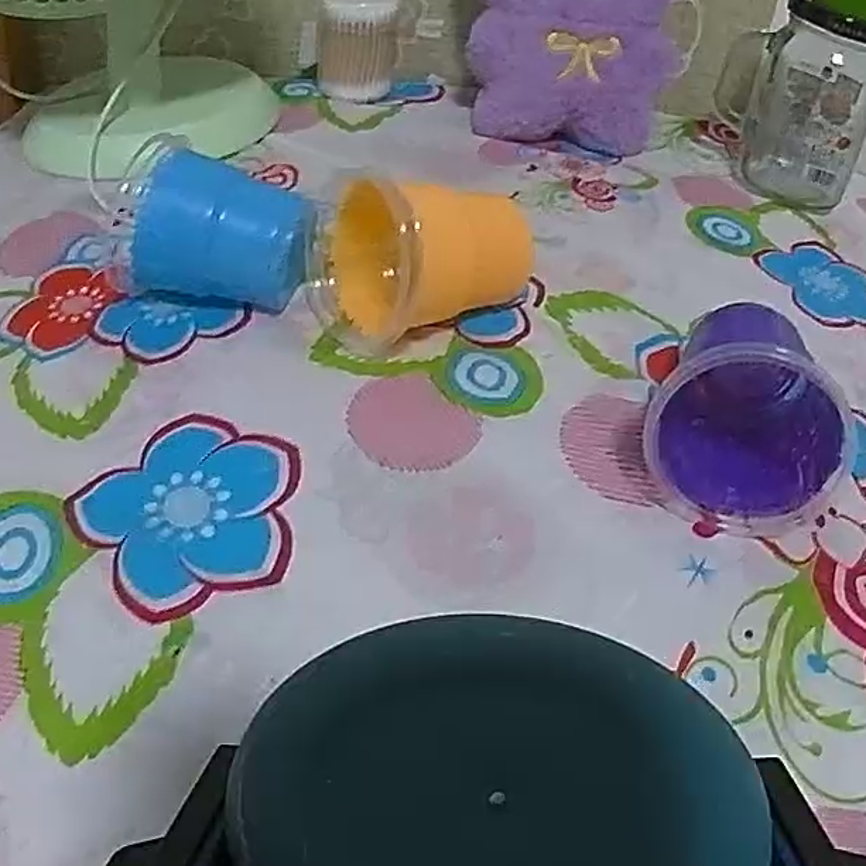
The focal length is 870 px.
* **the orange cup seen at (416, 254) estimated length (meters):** 0.09
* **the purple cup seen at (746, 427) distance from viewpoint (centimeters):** 36
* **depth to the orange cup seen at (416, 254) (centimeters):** 32
